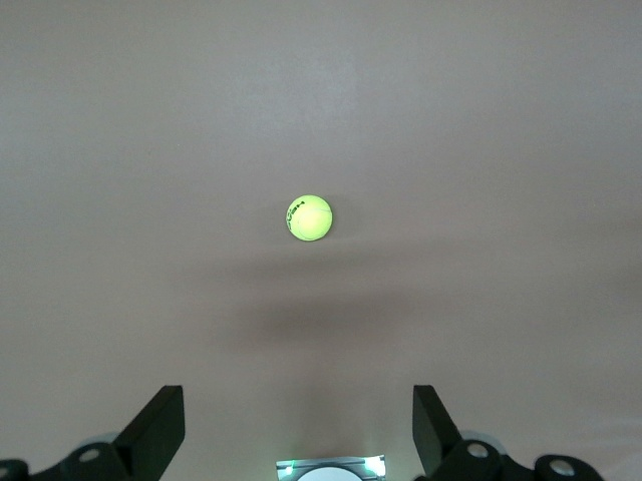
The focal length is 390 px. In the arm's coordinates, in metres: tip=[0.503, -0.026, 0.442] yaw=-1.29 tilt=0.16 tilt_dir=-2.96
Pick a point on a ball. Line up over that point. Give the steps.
Ball: pixel (308, 217)
Spot straight below the gripper: (320, 222)
Offset right in the picture ~ -0.017 m
Offset up in the picture ~ 0.007 m
Picture right, in the arm's axes = (cos(yaw), sin(yaw)) = (cos(-1.29), sin(-1.29)) = (0.277, -0.961)
Picture up, in the arm's axes = (-sin(yaw), cos(yaw)) = (0.961, 0.277)
Move = offset right * picture right + offset up * picture up = -0.017 * (0.277, -0.961) + 0.007 * (0.961, 0.277) = (0.002, 0.018) m
Goal = tip + move = (0.503, -0.026) + (0.002, 0.018) = (0.505, -0.008) m
Distance to move = sqrt(0.002**2 + 0.018**2) = 0.018 m
Already lined up (within 0.02 m)? 0.018 < 0.02, so yes
